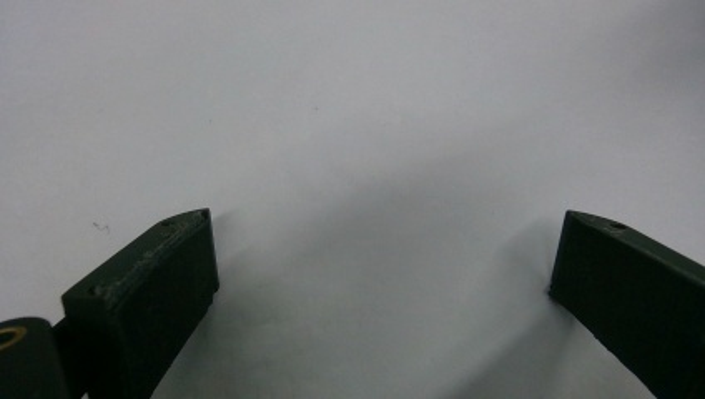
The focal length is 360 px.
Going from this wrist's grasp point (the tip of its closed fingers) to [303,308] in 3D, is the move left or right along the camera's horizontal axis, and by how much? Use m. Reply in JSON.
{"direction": "left", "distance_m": 0.023}

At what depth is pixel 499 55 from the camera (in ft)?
0.46

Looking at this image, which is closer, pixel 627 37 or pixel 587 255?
pixel 587 255

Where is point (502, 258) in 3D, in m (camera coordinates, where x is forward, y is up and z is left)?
(0.104, -0.017, -0.043)

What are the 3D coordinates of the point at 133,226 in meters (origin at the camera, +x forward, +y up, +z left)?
(0.110, -0.008, 0.067)

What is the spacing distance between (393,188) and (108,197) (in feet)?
0.30

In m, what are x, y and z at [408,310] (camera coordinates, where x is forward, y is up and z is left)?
(0.098, -0.030, -0.015)

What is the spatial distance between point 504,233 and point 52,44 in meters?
0.19

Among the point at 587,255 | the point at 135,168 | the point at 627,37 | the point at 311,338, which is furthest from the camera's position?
the point at 627,37

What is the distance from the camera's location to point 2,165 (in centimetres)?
12.0

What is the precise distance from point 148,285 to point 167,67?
10.7cm

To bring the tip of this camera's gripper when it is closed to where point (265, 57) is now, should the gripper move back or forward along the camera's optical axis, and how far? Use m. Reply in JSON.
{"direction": "forward", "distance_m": 0.027}

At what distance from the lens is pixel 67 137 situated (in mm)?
125

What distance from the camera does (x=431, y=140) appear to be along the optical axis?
0.12m

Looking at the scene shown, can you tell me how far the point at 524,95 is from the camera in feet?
0.43

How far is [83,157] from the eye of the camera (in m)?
0.12

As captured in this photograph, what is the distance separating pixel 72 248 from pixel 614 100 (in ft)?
0.61

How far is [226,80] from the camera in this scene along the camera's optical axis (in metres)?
0.14

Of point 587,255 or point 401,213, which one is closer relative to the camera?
point 587,255

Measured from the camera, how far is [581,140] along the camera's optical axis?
0.12 metres

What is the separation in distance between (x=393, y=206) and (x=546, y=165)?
0.05m

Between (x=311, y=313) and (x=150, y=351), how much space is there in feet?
0.14

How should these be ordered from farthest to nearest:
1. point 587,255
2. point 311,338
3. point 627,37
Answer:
point 627,37 > point 311,338 > point 587,255

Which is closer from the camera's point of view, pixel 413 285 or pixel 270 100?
pixel 413 285

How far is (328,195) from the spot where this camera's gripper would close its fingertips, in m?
0.02

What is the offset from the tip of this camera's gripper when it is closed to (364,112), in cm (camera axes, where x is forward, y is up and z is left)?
(1.5, 3.9, 0.5)

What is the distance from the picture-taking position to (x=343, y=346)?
0.309 ft
